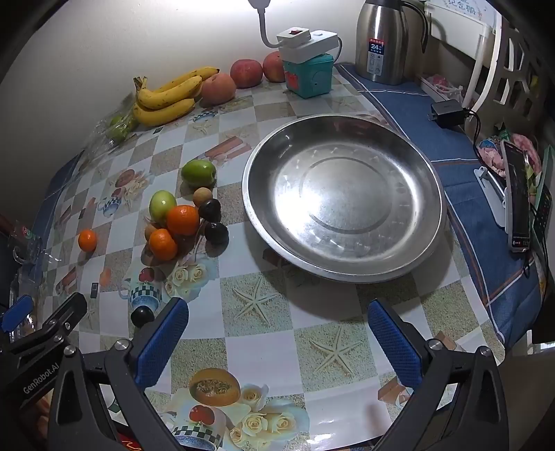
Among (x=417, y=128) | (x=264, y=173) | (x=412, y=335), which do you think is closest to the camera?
(x=412, y=335)

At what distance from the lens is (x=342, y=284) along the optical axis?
0.197 meters

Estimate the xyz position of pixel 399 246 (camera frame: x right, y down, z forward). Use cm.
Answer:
(13.0, 0.9, 20.0)

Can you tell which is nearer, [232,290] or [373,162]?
[232,290]

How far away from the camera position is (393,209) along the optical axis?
8.77 inches

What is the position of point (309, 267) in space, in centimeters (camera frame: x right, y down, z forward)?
(2.7, 2.5, 17.6)

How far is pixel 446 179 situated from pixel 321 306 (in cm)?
26.0

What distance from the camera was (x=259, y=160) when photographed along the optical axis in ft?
0.795

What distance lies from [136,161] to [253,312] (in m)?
0.359

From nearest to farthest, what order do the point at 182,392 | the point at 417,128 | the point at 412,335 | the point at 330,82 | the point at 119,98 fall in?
the point at 412,335 < the point at 182,392 < the point at 417,128 < the point at 330,82 < the point at 119,98

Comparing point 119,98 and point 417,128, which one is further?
point 119,98

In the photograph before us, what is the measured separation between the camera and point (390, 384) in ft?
0.459

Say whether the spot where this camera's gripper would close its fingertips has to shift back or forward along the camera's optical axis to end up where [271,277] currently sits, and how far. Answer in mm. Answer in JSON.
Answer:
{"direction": "forward", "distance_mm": 80}

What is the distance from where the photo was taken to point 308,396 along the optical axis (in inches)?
5.82

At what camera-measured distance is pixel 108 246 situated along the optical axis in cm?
25.7

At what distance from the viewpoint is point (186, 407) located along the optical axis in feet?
0.489

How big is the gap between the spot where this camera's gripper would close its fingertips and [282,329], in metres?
0.074

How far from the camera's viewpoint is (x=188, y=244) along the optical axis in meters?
0.238

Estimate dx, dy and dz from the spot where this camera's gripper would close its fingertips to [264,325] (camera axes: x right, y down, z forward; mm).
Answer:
(-13, 46, 60)

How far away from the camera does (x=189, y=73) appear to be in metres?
0.342

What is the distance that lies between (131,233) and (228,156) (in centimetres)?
18.4

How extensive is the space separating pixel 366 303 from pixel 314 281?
5.6cm

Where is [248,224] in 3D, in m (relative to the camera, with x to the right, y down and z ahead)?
(-0.032, -0.015, 0.239)

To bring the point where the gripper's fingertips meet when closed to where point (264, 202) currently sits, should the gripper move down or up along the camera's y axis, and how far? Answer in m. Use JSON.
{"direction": "up", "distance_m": 0.077}

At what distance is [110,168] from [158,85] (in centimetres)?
25.9

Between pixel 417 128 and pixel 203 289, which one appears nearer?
pixel 203 289

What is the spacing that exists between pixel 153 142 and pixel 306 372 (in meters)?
0.452
